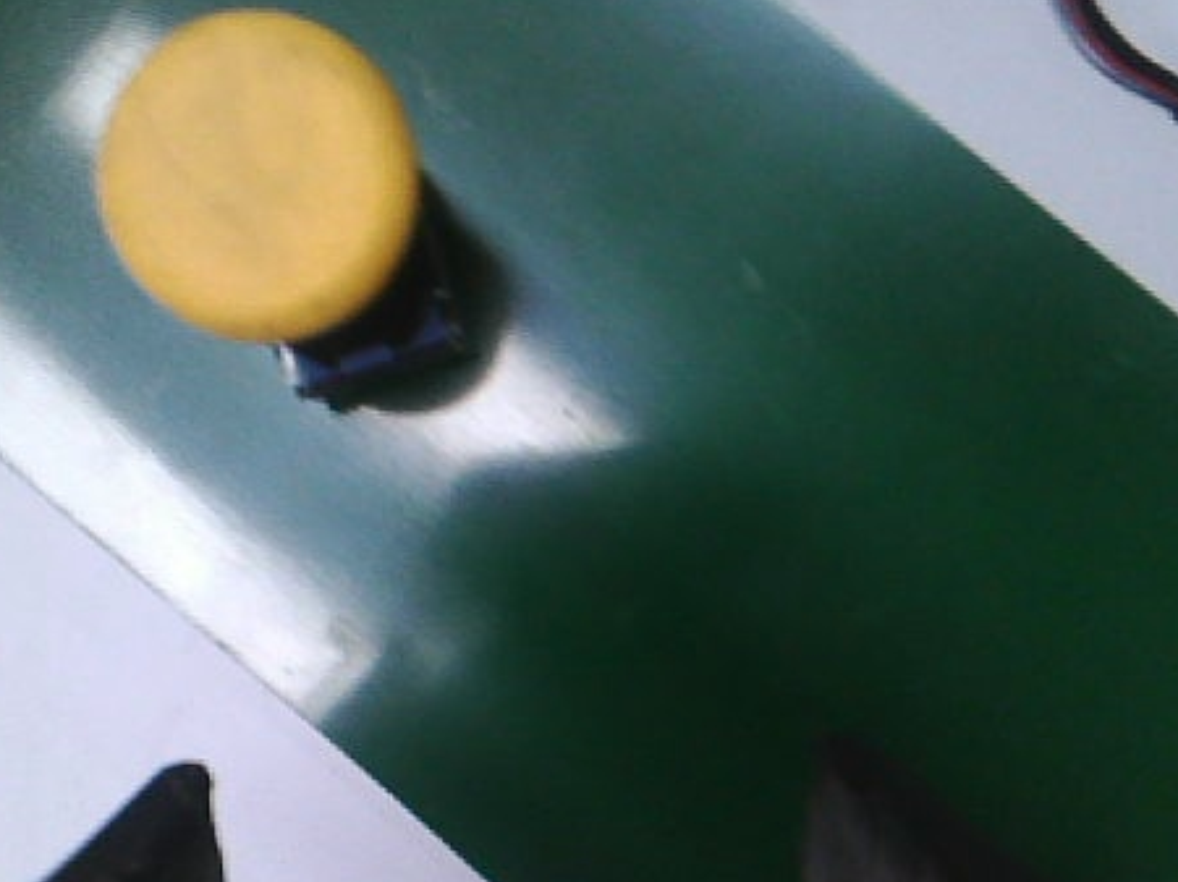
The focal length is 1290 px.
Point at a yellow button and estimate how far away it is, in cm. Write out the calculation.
Location: (260, 168)
Edges: (190, 320), (334, 32)
Size in the image = √((334 - 190)² + (320 - 32)²) = 322 px
True size ≈ 3.6 cm
Depth = focal length · true size / size in the image = 1290 · 3.6 / 322 = 14.4 cm
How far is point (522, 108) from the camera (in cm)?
22.3
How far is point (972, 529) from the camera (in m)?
0.218
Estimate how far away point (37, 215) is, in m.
0.228
